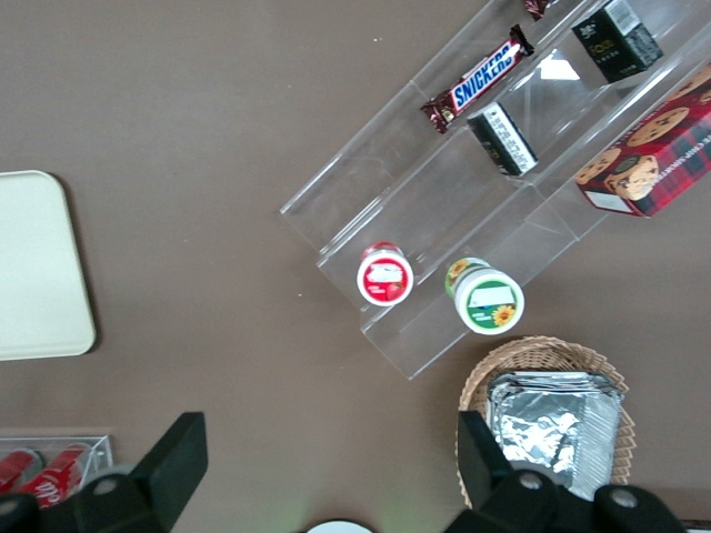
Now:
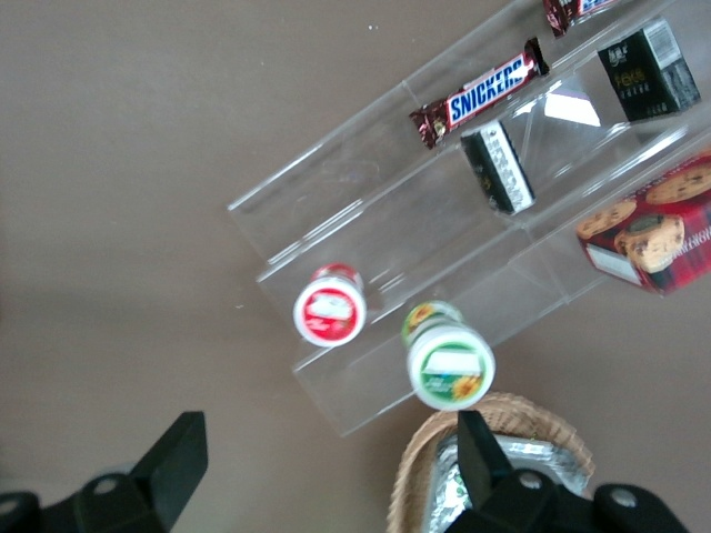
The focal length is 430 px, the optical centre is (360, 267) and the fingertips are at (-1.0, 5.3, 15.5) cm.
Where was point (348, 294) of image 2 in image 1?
[397, 261]
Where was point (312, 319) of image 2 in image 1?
[372, 285]
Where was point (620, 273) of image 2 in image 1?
[614, 206]
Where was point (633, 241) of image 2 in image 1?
[618, 178]
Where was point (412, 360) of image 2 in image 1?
[458, 301]
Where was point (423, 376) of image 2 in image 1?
[469, 310]
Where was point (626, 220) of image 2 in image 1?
[612, 163]
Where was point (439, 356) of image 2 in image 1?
[479, 292]
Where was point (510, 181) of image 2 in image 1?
[514, 149]
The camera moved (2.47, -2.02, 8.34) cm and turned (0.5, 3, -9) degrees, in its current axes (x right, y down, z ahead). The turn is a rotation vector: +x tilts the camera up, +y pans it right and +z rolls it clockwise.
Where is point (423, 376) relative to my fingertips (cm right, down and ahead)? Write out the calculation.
Match in image 1: (469, 310)
Lens distortion: small
Corrected for the turn = (469, 310) rotated by (-0.5, -3, 9) degrees = (437, 328)
Parallax in y = 328 - 376 = -48 px
Pixels from centre = 328 - 267 = 61 px
Depth = (focal length × move down - pixels from centre × move ahead) / parallax = (430 × (-2.02) - 61 × 8.34) / (-48) = (-868.6 - 508.74) / (-48) = -1377.34 / (-48) = 28.7 cm
Right of the camera = (x - centre x) × depth / focal length = (423 - 360) × 28.7 / 430 = 4.2 cm
Down from the camera = (y - centre y) × depth / focal length = (376 - 267) × 28.7 / 430 = 7.3 cm
Offset = (right, down, depth) - fingertips = (4.2, 7.3, 28.7) - (-1.0, 5.3, 15.5) = (5.2, 2.0, 13.2) cm
Between the fingers? no
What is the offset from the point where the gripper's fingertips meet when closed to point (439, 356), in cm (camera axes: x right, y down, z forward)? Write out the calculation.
Match in image 1: (479, 292)
Lens distortion: small
Corrected for the turn = (479, 292) rotated by (-0.5, -3, 9) degrees = (450, 312)
Parallax in y = 312 - 356 = -44 px
Pixels from centre = 312 - 267 = 45 px
Depth = (focal length × move down - pixels from centre × move ahead) / parallax = (430 × (-2.02) - 45 × 8.34) / (-44) = (-868.6 - 375.3) / (-44) = -1243.9 / (-44) = 28.3 cm
Right of the camera = (x - centre x) × depth / focal length = (439 - 360) × 28.3 / 430 = 5.2 cm
Down from the camera = (y - centre y) × depth / focal length = (356 - 267) × 28.3 / 430 = 5.9 cm
Offset = (right, down, depth) - fingertips = (5.2, 5.9, 28.3) - (-1.0, 5.3, 15.5) = (6.2, 0.6, 12.8) cm
Between the fingers? no
